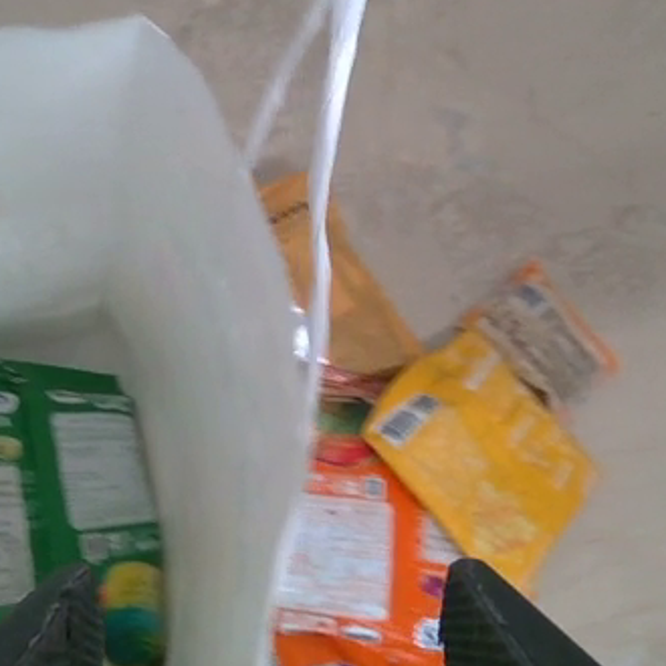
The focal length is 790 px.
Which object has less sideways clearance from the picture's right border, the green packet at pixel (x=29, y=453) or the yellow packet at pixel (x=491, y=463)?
the yellow packet
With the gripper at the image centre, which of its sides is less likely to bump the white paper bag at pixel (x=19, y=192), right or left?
right
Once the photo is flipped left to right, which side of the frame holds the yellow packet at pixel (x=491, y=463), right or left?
left
